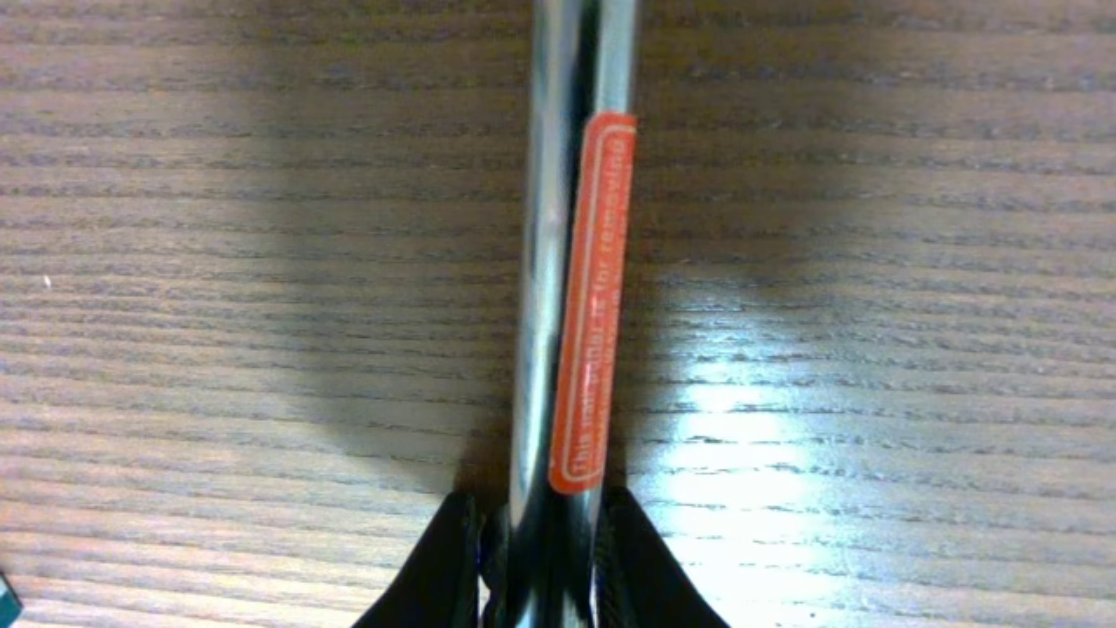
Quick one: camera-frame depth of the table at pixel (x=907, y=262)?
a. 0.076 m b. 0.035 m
a.

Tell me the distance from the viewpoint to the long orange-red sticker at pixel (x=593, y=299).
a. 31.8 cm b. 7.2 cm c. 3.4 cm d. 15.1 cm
b.

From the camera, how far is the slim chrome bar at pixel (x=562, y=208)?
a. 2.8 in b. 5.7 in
a.

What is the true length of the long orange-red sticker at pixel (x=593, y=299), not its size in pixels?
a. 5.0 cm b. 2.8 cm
a.

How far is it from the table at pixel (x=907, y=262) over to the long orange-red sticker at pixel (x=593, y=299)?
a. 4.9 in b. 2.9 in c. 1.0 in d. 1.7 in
d.

